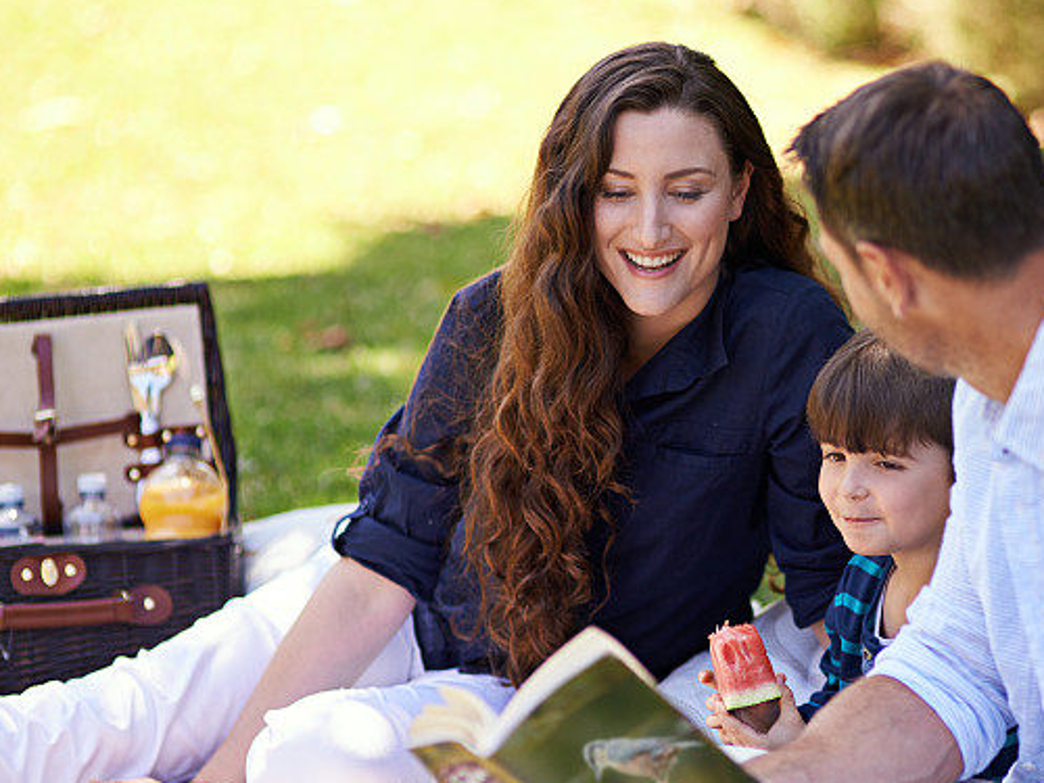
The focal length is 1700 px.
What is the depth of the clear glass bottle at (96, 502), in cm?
422.7
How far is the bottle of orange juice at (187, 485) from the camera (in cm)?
420.7
